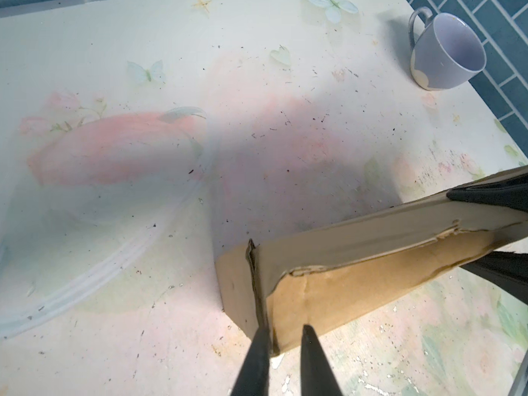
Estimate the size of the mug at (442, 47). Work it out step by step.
Actual span ≈ 12.4 cm
Edges: (413, 49), (483, 46)
Span in the image = √((483 - 413)² + (49 - 46)²) = 70 px
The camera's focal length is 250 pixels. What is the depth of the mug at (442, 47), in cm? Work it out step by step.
Distance = focal length × actual span / span in the image = 250 × 12.4 / 70 = 44.3 cm
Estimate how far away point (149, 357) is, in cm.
23.5
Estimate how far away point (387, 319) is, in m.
0.321
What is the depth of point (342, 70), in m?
0.438
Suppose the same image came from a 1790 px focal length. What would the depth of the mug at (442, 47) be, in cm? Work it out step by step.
Distance = focal length × actual span / span in the image = 1790 × 12.4 / 70 = 317.1 cm
